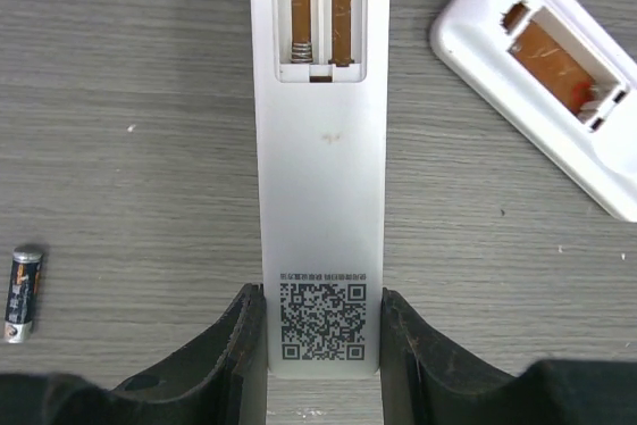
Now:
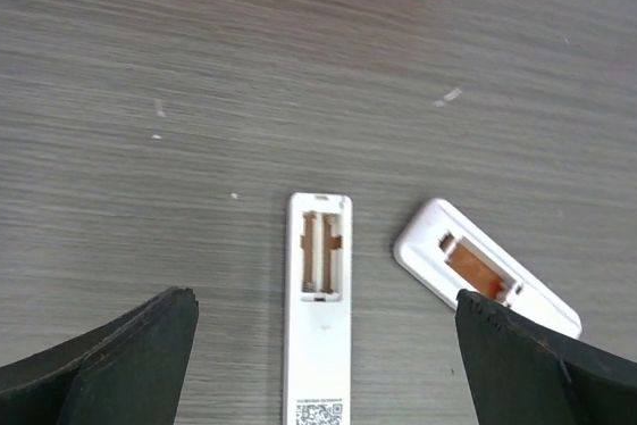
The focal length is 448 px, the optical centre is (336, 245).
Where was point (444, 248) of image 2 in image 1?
[510, 28]
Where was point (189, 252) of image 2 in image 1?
[129, 42]
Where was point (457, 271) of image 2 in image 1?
[526, 66]
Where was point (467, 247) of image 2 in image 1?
[546, 26]
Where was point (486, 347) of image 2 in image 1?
on the gripper
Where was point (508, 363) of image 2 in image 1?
on the gripper
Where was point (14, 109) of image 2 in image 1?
out of view
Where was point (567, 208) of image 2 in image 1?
out of view
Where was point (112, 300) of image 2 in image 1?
[36, 112]
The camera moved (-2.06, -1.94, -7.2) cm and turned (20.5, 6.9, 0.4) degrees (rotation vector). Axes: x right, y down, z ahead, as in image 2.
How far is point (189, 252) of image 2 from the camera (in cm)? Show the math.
Same point in image 1: (129, 42)
Lens distortion: small
With the camera's turn undone = (129, 42) rotated by (-20.5, -6.9, -0.4) degrees = (81, 210)
Parallax in x = 81 - 189 = -108 px
Pixels from centre = 81 - 336 = -255 px
Depth = (focal length * move right - pixels from centre * move ahead) / parallax = (448 * (-2.06) - (-255) * (-7.2)) / (-108) = (-922.88 - 1836) / (-108) = -2758.88 / (-108) = 25.5 cm
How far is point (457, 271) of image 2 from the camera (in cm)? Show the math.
Same point in image 1: (526, 66)
Lens distortion: small
With the camera's turn undone = (526, 66) rotated by (-20.5, -6.9, -0.4) degrees = (453, 238)
Parallax in y = 238 - 271 = -33 px
Pixels from centre = 238 - 245 = -7 px
Depth = (focal length * move down - pixels from centre * move ahead) / parallax = (448 * (-1.94) - (-7) * (-7.2)) / (-33) = (-869.12 - 50.4) / (-33) = -919.52 / (-33) = 27.9 cm
